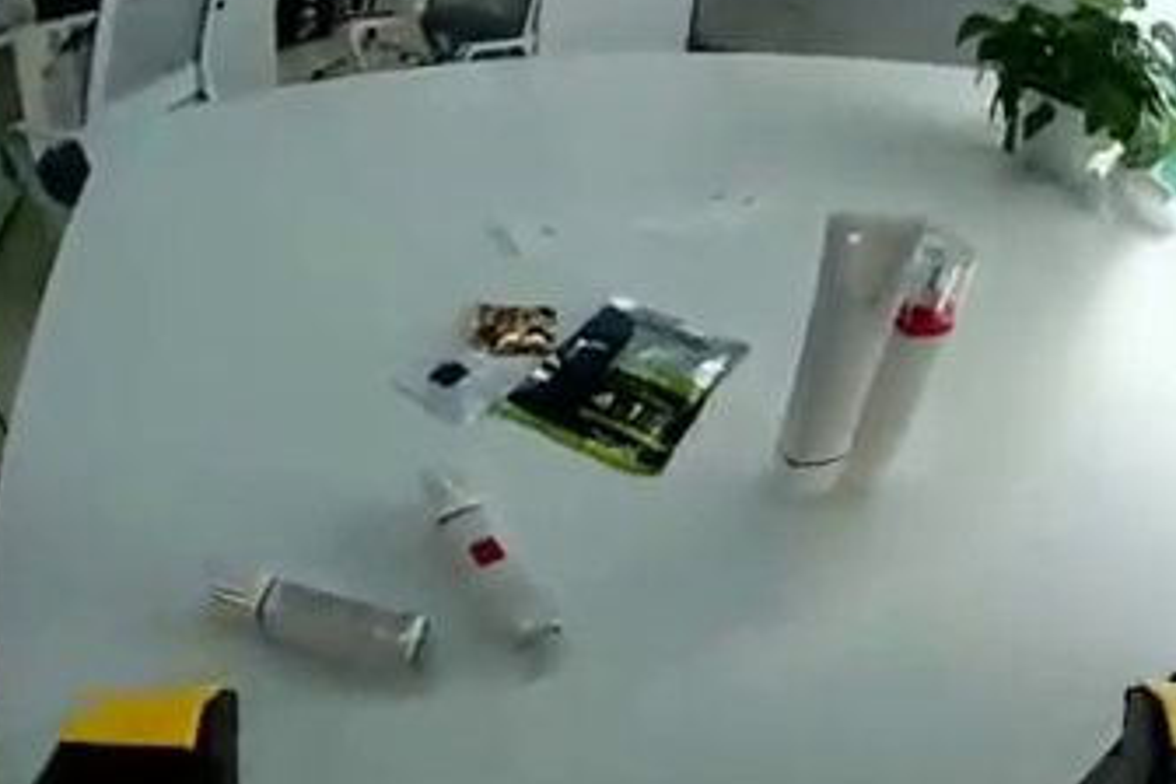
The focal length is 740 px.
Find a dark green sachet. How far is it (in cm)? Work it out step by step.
Position in the image: (617, 386)
Edge pixels: (553, 348), (696, 415)
Apparent size = √((696 − 553)² + (415 − 348)²) = 158 px
Actual size ≈ 11.4 cm
Depth = focal length × actual size / apparent size = 740 × 11.4 / 158 = 53.4 cm
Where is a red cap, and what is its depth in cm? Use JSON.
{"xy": [925, 320], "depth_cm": 38.8}
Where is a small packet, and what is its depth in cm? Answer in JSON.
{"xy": [509, 330], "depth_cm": 53.3}
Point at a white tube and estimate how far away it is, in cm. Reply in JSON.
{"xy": [827, 341], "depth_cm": 37.1}
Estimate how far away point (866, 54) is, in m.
2.993
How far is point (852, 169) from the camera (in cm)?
90.5
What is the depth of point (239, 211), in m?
0.628
